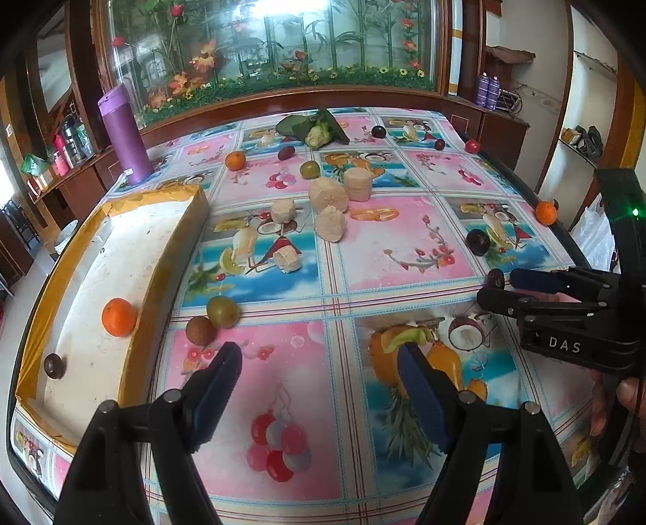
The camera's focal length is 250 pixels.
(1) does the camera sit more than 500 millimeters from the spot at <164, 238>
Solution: No
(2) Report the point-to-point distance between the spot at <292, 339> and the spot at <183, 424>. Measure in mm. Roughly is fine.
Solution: 113
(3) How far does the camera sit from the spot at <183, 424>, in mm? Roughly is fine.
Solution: 58
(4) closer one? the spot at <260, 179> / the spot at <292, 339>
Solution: spot at <292, 339>
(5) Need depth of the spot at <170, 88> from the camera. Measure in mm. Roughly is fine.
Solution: 871
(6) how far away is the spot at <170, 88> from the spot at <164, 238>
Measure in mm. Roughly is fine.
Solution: 1233
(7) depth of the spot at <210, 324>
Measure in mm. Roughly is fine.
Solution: 164
